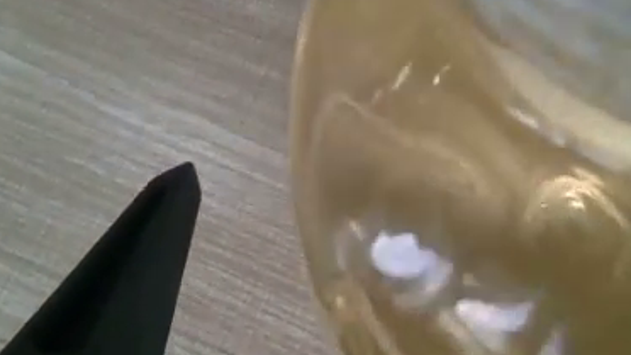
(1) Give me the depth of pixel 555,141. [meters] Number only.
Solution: 0.182
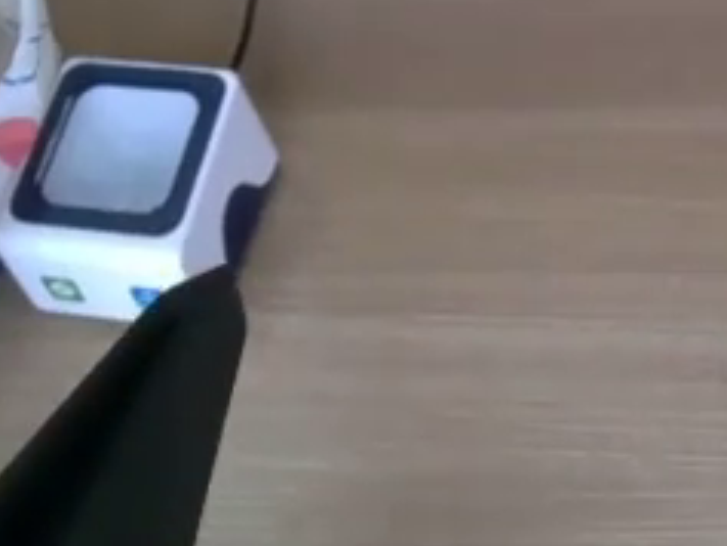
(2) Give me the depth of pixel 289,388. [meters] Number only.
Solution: 0.455
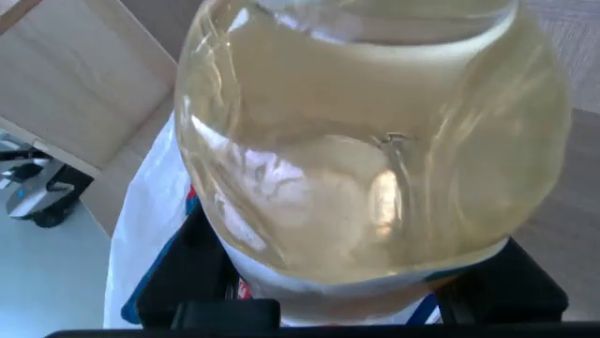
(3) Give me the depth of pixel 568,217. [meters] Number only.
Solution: 0.294
